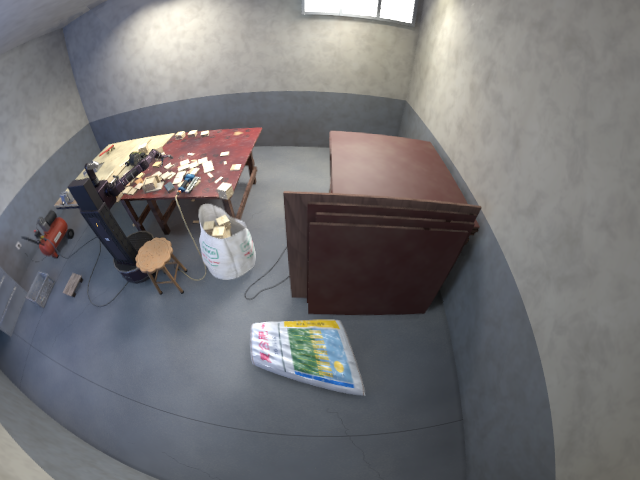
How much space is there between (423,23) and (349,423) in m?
4.073

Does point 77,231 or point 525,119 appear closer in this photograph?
point 525,119

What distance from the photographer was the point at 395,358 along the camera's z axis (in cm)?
174.8

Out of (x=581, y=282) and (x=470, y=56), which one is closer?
(x=581, y=282)

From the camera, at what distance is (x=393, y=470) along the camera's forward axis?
1.175m

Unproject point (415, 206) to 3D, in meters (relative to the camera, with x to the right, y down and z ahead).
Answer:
(0.543, -0.190, 1.362)

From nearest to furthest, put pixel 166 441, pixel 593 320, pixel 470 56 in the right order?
pixel 593 320 → pixel 166 441 → pixel 470 56

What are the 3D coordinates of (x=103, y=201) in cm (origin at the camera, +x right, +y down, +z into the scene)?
(-170.2, -30.3, 146.3)

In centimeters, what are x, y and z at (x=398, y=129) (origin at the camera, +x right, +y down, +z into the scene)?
(116.8, -164.4, 340.1)

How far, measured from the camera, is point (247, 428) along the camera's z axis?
1.361m

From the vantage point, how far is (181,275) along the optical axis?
7.020 ft

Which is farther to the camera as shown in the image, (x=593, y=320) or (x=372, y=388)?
(x=372, y=388)

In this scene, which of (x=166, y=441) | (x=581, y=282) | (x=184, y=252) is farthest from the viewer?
(x=184, y=252)

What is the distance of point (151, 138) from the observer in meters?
2.502

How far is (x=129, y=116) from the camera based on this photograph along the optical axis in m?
3.035

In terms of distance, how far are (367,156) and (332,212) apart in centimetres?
88.4

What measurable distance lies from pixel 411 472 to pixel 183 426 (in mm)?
1655

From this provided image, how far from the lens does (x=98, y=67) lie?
223.4 centimetres

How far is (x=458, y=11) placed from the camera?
1.353 metres

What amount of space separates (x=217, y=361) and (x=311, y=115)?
3.214 m

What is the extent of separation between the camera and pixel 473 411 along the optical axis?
1291mm

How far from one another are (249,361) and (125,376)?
113.9 centimetres

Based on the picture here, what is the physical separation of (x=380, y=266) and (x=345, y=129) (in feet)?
8.437
